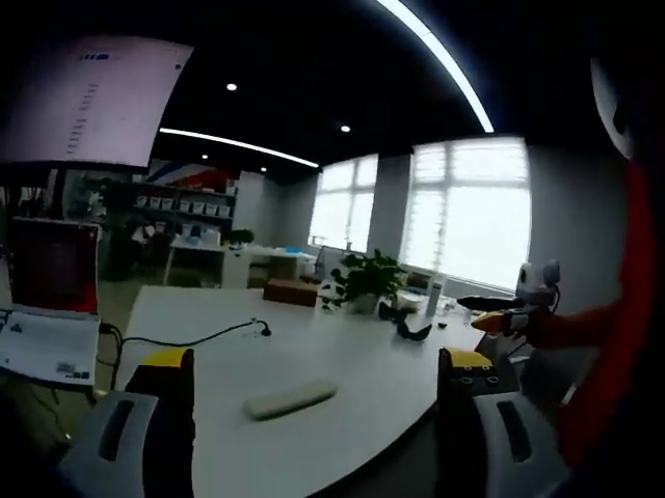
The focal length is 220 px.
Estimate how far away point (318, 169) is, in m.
5.07
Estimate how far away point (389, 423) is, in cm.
38.0
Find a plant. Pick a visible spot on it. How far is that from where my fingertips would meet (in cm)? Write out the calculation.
Where the fingertips would meet: at (320, 335), depth: about 12.4 cm
Plant: at (375, 275), depth: about 118.3 cm
Forward = object depth - fingertip depth = 118.3 - 12.4 = 105.9 cm
Right of the fingertips: about 28.3 cm
Down from the fingertips: about 8.3 cm
Straight-line distance = sqrt(forward^2 + right^2 + down^2) = sqrt(105.9^2 + 28.3^2 + 8.3^2) = 109.9 cm
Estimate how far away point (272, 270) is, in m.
4.40
